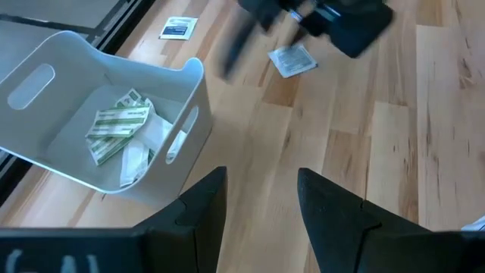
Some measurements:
Question: Left or right: which way must the jaws travel to line up with the small white square at (x=292, y=59)?
Answer: right

Question: Please say distance from gripper finger tip until the bin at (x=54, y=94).
Answer: about 11.7 in

Question: how far do I still have to push forward to be even with the small white square at (x=292, y=59)
Answer: about 9.6 in

Question: Estimate the vertical offset, in the end effector's frame, from the end-effector axis to the small white square at (x=292, y=59).
Answer: up 1.7 in

